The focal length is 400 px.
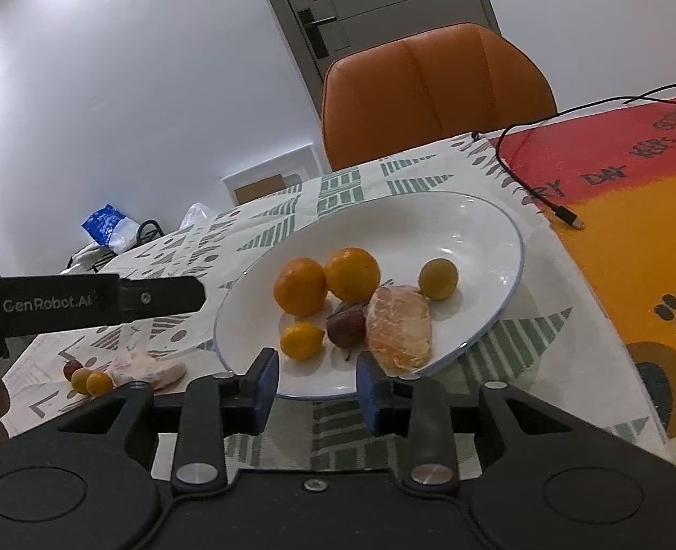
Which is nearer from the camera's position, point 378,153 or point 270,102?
point 378,153

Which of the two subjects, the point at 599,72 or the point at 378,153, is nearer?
the point at 378,153

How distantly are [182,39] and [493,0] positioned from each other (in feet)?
4.538

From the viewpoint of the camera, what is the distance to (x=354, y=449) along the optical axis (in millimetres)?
190

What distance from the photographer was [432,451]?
2.55 inches

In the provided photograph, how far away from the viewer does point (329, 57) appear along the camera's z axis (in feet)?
5.000

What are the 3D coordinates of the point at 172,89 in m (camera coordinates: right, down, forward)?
(-0.767, -0.866, 1.614)

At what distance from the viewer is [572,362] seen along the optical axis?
0.580 ft

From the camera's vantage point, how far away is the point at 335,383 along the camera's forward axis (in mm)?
219

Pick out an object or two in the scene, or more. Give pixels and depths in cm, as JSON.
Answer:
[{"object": "dark red fruit", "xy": [346, 327], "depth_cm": 23.9}, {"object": "yellow-green fruit", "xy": [438, 278], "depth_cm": 24.6}, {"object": "white plate", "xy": [476, 225], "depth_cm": 26.7}, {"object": "small orange fruit", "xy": [302, 339], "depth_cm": 23.9}]

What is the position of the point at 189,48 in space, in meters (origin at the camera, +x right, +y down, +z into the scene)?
(-0.661, -1.024, 1.511)

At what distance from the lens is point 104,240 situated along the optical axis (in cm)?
181.4

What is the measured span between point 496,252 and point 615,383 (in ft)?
0.364

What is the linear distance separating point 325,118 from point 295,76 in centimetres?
103.8

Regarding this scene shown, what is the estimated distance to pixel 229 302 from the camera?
0.285 metres

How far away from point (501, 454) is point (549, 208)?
0.293 metres

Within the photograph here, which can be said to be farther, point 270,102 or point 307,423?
point 270,102

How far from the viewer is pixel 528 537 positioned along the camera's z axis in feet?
0.134
